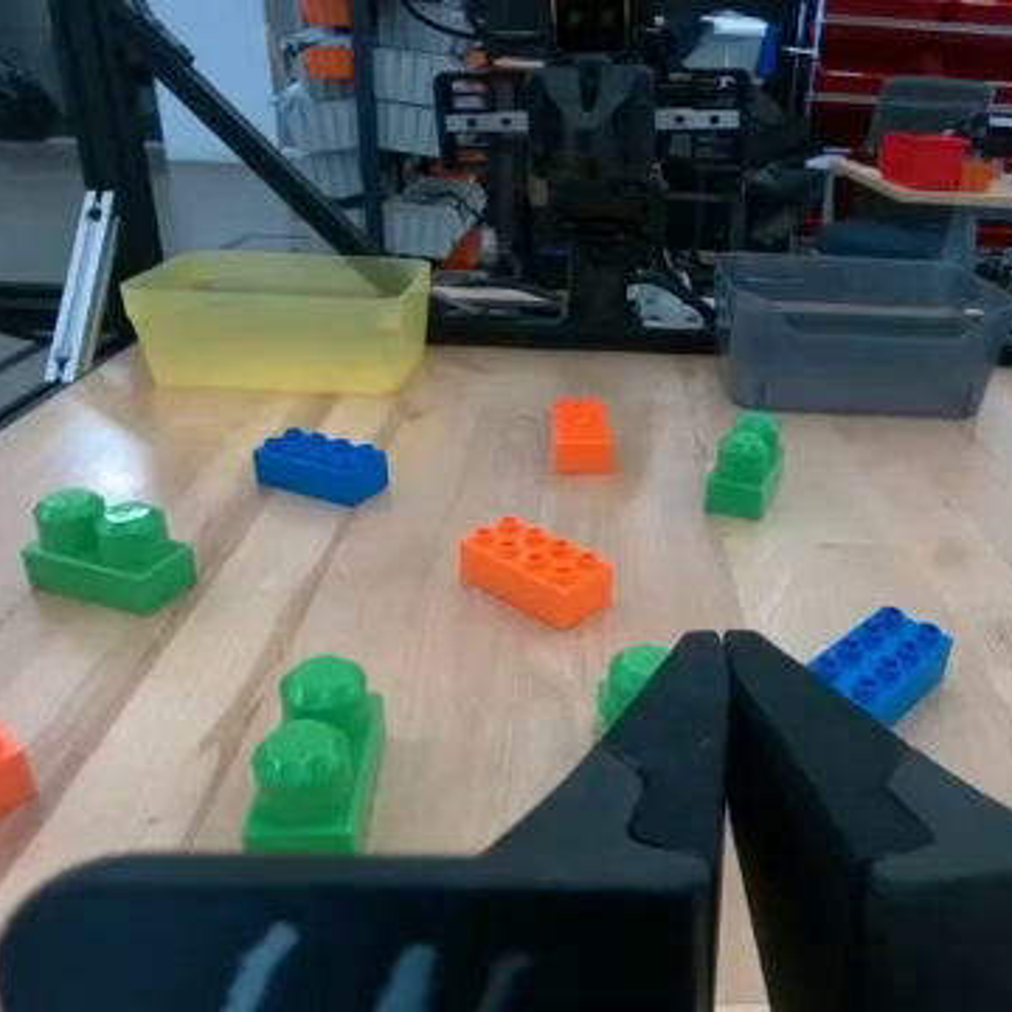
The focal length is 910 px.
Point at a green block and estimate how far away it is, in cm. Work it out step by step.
Pixel: (108, 560)
Opposite edges: (101, 601), (123, 505)
Apparent span = √((123 - 101)² + (601 - 505)²) = 98 px
True span ≈ 4.1 cm
Distance = focal length · true span / apparent span = 910 · 4.1 / 98 = 38.1 cm
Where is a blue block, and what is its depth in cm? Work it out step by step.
Pixel: (884, 664)
Opposite edges: (855, 628), (923, 695)
Apparent span = √((923 - 855)² + (695 - 628)²) = 95 px
True span ≈ 3.5 cm
Distance = focal length · true span / apparent span = 910 · 3.5 / 95 = 33.5 cm
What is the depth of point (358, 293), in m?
0.69
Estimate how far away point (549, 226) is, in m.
0.68
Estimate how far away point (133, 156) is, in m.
0.65
